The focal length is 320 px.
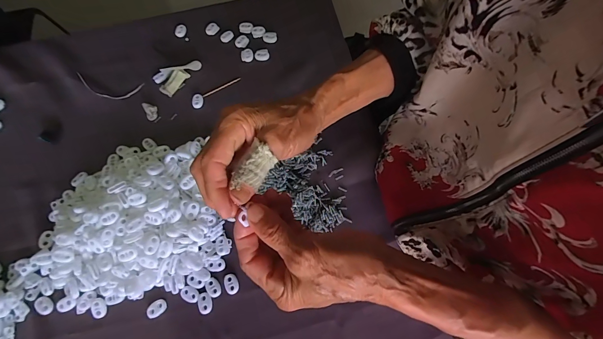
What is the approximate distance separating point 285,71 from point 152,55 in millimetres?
215

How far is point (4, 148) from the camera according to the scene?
0.449m

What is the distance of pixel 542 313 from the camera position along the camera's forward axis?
24.2 centimetres

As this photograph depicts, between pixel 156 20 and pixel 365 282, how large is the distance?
52.8 cm

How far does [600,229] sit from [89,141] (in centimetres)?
55.4

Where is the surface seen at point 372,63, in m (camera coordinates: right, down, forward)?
(0.071, -0.106, 0.316)

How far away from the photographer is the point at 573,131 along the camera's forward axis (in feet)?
0.656

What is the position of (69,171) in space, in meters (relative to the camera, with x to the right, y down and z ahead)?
(-0.322, 0.003, 0.438)

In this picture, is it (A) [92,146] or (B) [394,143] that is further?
(A) [92,146]

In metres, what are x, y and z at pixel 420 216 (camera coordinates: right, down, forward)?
(0.127, 0.050, 0.337)

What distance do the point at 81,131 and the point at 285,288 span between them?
1.321 ft

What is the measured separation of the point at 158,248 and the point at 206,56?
0.303m

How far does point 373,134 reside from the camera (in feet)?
1.428

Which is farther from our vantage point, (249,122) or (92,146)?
(92,146)

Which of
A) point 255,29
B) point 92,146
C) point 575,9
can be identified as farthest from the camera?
point 255,29

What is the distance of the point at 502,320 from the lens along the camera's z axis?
23.3cm

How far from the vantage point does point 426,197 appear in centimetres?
34.4

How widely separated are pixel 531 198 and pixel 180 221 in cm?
34.8

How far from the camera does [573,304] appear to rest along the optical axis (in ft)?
0.774

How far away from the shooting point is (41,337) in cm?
35.5

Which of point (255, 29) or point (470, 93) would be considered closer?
point (470, 93)

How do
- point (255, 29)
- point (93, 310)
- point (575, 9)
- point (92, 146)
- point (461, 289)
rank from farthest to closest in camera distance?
point (255, 29), point (92, 146), point (93, 310), point (461, 289), point (575, 9)

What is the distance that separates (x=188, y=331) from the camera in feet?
1.160
